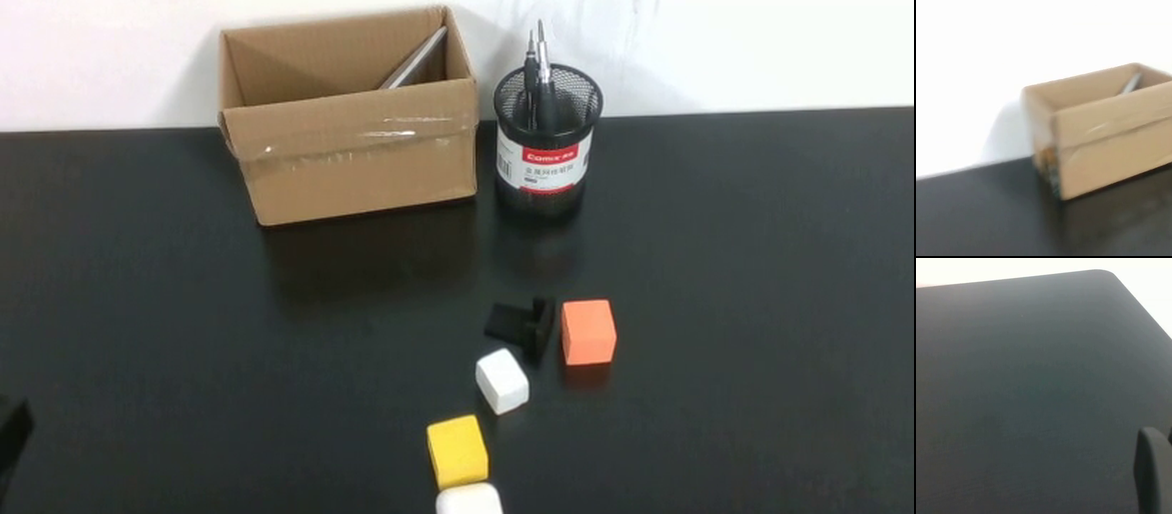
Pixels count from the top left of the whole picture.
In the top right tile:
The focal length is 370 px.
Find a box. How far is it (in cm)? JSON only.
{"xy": [1113, 139], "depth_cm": 48.9}
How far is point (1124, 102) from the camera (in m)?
0.47
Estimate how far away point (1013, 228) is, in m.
0.47
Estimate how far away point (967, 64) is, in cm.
53.5
